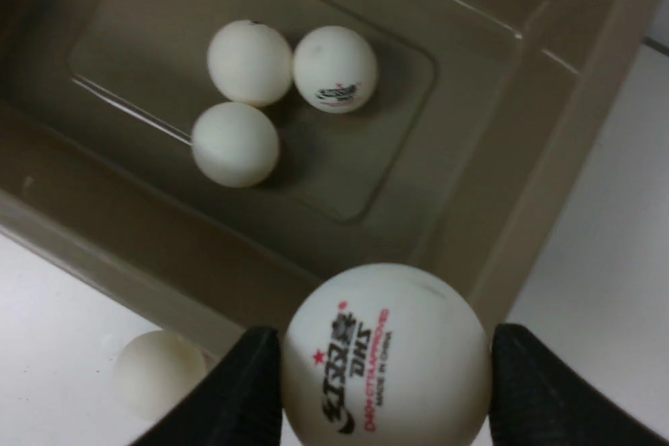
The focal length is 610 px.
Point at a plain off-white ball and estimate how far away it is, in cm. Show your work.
Location: (250, 55)
Edge pixels: (207, 63), (292, 63)
Apparent size = 292 - 207 = 85 px
Real size ≈ 3.9 cm
Depth = focal length × real size / apparent size = 610 × 3.9 / 85 = 28.0 cm
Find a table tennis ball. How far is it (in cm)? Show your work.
Location: (385, 348)
Edge pixels: (282, 354), (488, 354)
Apparent size = 488 - 282 = 206 px
Real size ≈ 3.7 cm
Depth = focal length × real size / apparent size = 610 × 3.7 / 206 = 11.0 cm
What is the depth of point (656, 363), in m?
0.29
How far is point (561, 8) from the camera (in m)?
0.27
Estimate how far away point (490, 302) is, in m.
0.21
